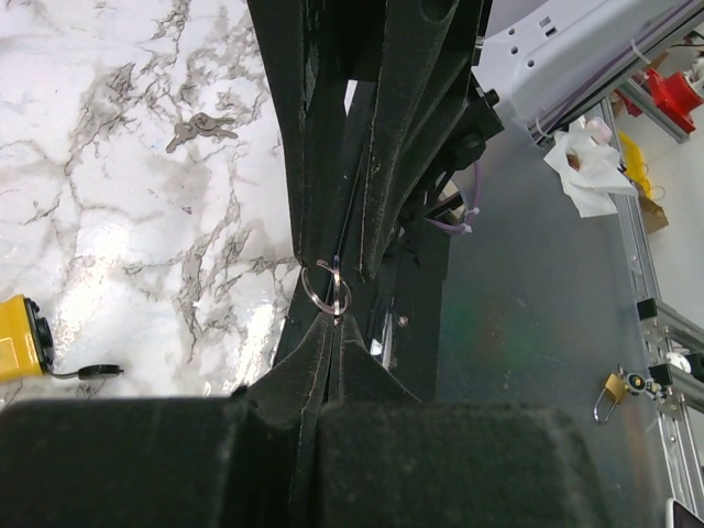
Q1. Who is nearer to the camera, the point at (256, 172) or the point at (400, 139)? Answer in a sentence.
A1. Comparing the point at (256, 172) and the point at (400, 139), the smaller distance from the camera belongs to the point at (400, 139).

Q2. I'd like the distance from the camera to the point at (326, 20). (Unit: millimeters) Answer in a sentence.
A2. The range from the camera to the point at (326, 20) is 129 millimetres.

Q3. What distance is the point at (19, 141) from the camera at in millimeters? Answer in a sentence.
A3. Along the camera's viewing axis, the point at (19, 141) is 311 millimetres out.

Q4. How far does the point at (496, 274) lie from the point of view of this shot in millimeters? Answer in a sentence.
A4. In camera coordinates, the point at (496, 274) has a depth of 530 millimetres.

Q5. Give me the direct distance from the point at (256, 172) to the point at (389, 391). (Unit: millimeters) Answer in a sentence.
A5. The actual distance between the point at (256, 172) and the point at (389, 391) is close to 362 millimetres.

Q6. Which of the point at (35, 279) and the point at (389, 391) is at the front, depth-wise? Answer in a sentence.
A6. Between the point at (35, 279) and the point at (389, 391), the one closer to the camera is the point at (389, 391).

